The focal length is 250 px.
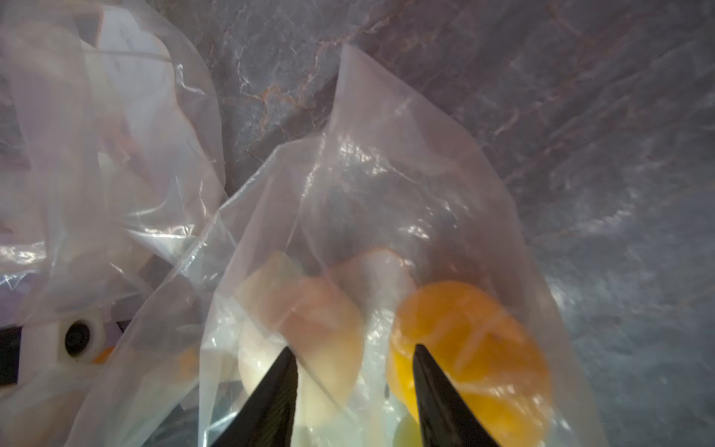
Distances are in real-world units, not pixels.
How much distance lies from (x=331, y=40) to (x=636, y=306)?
0.206 metres

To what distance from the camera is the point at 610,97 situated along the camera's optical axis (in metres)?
0.109

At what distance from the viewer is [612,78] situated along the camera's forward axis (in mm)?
108

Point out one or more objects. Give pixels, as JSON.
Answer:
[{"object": "pear", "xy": [406, 433]}]

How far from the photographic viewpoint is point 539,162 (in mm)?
124

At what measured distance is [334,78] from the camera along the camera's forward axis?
0.152 m

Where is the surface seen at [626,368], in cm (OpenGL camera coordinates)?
(14.1, -7.1, -12.9)

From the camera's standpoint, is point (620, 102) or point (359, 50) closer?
point (620, 102)

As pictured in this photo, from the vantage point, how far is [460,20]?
0.405 ft

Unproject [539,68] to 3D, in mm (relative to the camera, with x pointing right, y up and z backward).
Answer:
(87, 66, -116)

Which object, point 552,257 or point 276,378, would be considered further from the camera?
point 552,257

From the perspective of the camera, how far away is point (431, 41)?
130 mm

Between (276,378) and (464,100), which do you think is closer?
(276,378)

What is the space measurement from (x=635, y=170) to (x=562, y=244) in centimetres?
4.1

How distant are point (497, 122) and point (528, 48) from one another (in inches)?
1.23

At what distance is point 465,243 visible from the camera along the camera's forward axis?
137mm

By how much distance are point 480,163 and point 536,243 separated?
49 millimetres

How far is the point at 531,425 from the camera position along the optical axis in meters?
0.095
